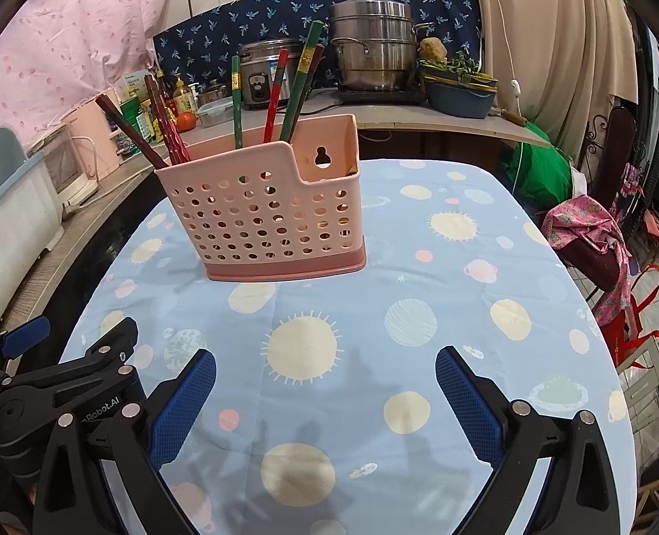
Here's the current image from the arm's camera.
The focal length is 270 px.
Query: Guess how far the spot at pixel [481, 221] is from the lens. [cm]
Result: 32.5 centimeters
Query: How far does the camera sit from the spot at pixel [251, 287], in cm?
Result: 28.4 centimeters
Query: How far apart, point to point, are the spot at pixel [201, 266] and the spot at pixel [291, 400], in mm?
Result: 212 millimeters
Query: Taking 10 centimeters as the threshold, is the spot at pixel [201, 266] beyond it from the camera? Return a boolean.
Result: True
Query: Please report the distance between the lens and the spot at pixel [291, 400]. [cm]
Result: 19.5 centimeters
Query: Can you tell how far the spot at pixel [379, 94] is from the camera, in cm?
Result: 70.3 centimeters
